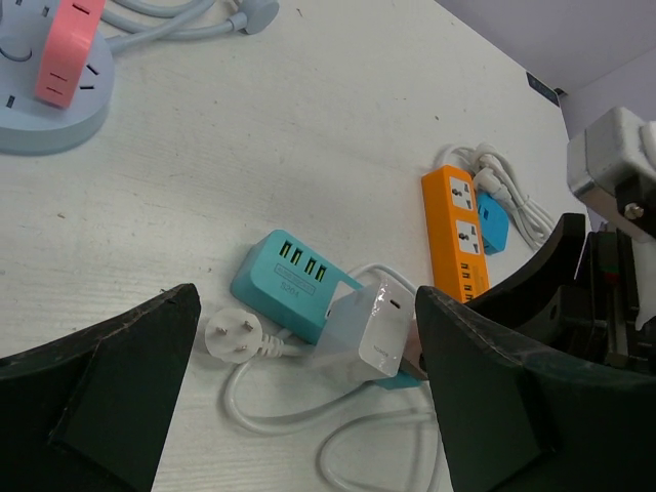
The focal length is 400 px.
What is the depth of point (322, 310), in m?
0.279
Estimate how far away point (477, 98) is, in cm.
57.9
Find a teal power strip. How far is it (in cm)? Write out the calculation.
Pixel: (285, 281)
Edges: (270, 319), (316, 253)
Apparent size = √((316 - 270)² + (319 - 253)²) = 80 px
Real size ≈ 5.7 cm
Distance = focal length × real size / apparent size = 400 × 5.7 / 80 = 28.5 cm
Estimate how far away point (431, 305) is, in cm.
13.0
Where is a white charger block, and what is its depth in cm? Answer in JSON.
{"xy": [361, 345], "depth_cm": 21.8}
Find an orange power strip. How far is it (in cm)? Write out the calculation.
Pixel: (449, 200)
Edges: (428, 237), (480, 230)
Apparent size = √((480 - 428)² + (237 - 230)²) = 52 px
Real size ≈ 5.7 cm
Distance = focal length × real size / apparent size = 400 × 5.7 / 52 = 43.8 cm
